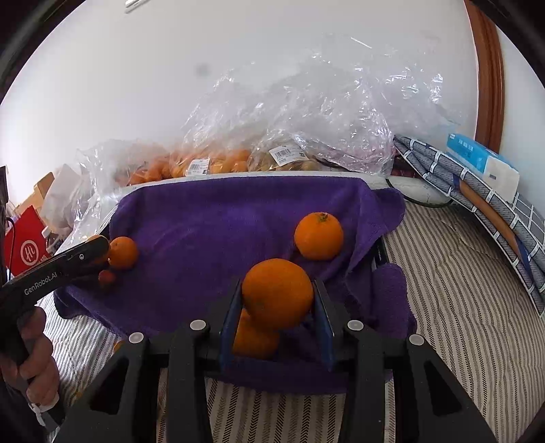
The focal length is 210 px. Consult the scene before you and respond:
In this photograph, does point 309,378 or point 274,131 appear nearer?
point 309,378

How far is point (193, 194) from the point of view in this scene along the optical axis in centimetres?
27.0

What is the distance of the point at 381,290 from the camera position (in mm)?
127

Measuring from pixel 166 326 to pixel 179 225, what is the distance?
14.0cm

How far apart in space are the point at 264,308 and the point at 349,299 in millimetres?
72

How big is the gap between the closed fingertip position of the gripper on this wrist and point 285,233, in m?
0.084

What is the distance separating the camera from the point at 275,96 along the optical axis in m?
0.311

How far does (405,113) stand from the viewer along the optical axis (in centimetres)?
17.9

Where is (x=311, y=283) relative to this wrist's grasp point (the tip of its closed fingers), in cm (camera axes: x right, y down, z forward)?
(1.8, -0.8, -1.9)

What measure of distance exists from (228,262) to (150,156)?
34.8cm

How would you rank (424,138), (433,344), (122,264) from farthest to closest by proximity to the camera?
1. (424,138)
2. (122,264)
3. (433,344)

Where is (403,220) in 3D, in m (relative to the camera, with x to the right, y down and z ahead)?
(0.152, -0.014, 0.218)

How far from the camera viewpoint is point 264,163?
302 mm

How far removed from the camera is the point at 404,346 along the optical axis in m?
0.063

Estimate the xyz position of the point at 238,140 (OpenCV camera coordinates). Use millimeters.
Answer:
(-69, -164, 348)

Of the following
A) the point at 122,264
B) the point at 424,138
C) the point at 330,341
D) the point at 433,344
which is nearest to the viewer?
the point at 330,341

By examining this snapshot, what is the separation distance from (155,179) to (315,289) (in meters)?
0.385

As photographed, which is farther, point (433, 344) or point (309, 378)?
point (433, 344)

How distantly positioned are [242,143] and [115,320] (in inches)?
12.94

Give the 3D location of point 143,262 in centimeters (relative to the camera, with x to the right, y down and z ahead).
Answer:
(-15.1, 3.5, 20.2)

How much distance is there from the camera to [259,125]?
13.20 inches

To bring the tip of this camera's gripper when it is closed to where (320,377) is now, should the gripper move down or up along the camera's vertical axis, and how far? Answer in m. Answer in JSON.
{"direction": "down", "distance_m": 0.037}

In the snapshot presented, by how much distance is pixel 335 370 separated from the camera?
6.4cm

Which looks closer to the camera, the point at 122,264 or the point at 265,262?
the point at 265,262

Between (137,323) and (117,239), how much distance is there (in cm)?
13.1

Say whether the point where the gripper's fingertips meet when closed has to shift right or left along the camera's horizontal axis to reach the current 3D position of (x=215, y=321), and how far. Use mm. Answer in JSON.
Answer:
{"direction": "left", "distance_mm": 27}

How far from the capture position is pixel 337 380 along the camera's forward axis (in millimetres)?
85
